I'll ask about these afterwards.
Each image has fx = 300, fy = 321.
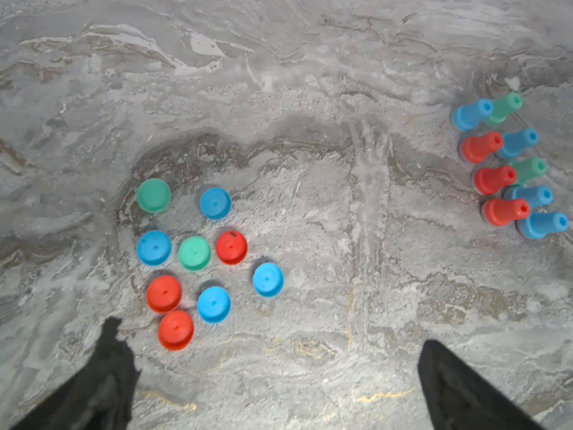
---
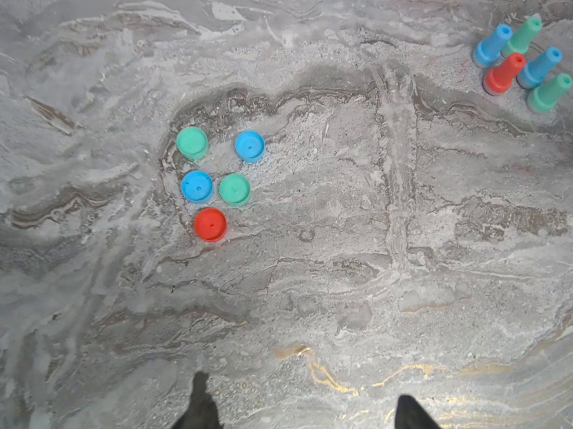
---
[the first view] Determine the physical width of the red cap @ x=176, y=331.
27 mm
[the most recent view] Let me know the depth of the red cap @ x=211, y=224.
251 mm
